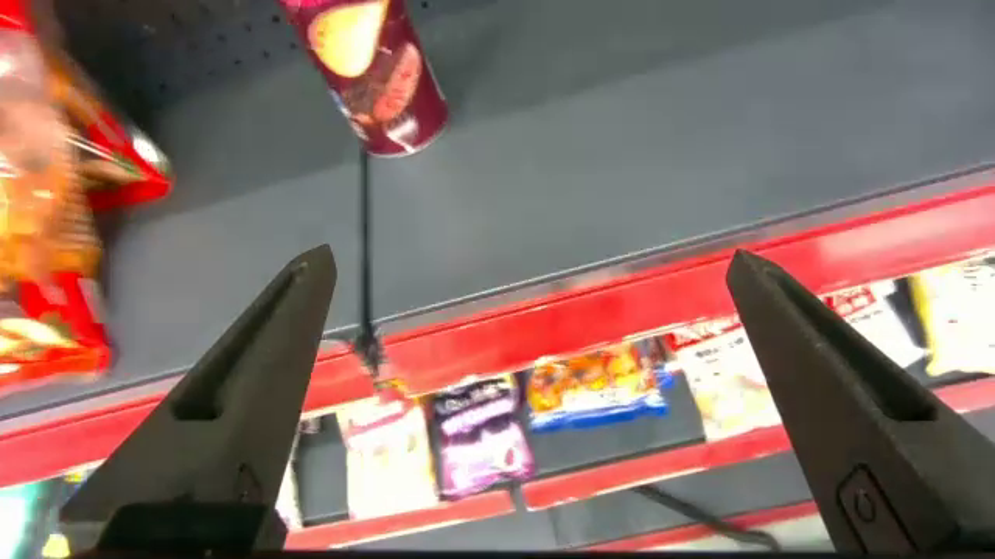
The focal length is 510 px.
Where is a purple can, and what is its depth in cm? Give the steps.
Location: (373, 70)
Edges: (328, 87), (418, 37)
Size in pixels = sqrt((418 - 328)^2 + (87 - 37)^2) = 103 px
True size ≈ 6.0 cm
Distance from the camera = focal length * true size / size in pixels = 510 * 6.0 / 103 = 29.7 cm
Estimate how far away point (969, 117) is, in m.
0.25
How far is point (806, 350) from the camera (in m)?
0.10
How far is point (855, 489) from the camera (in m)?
0.08
